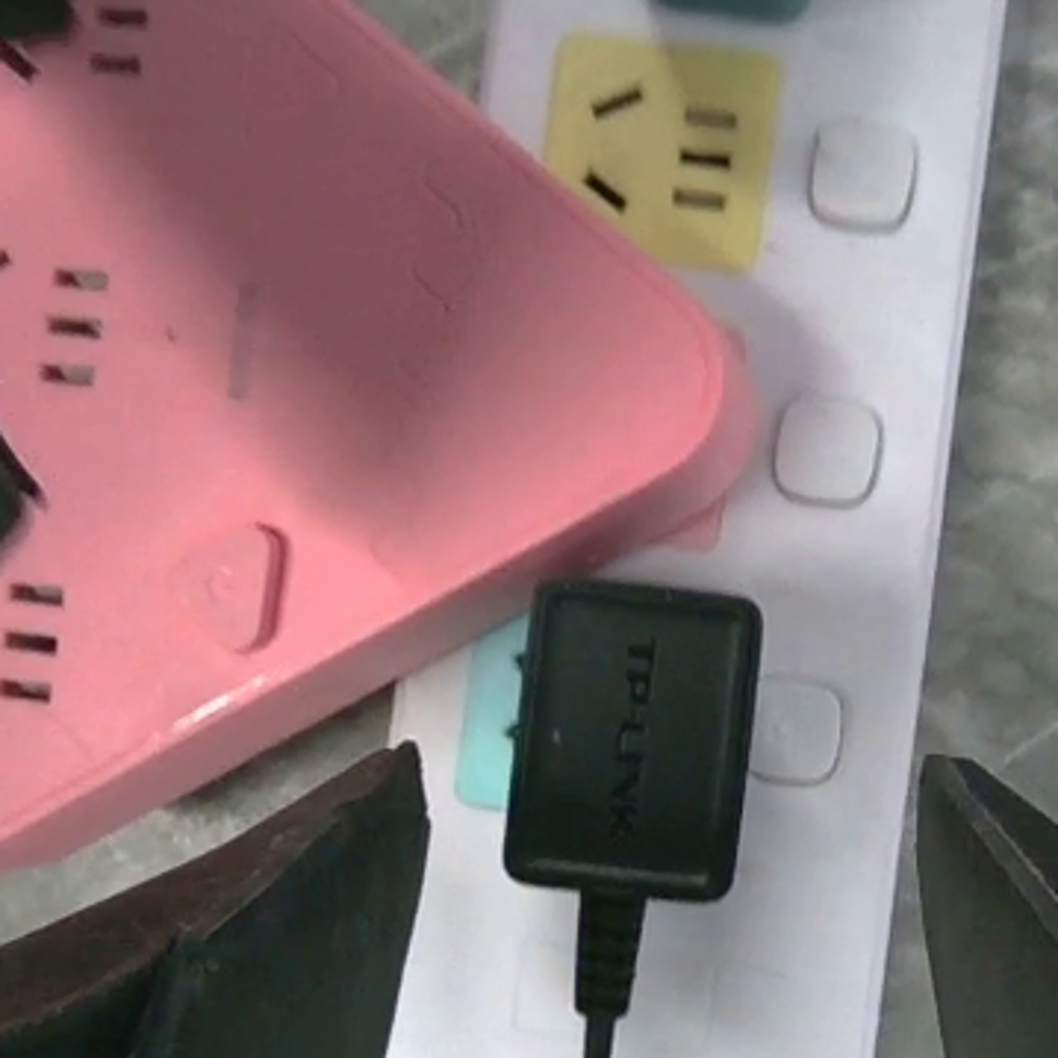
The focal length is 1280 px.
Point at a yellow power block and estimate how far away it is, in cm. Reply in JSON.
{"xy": [658, 142], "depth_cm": 19.3}
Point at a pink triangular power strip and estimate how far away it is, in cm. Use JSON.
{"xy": [363, 396], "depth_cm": 16.2}
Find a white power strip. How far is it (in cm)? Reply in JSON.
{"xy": [755, 1021], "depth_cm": 18.9}
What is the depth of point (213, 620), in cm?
16.1
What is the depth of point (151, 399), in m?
0.164
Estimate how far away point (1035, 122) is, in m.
0.222
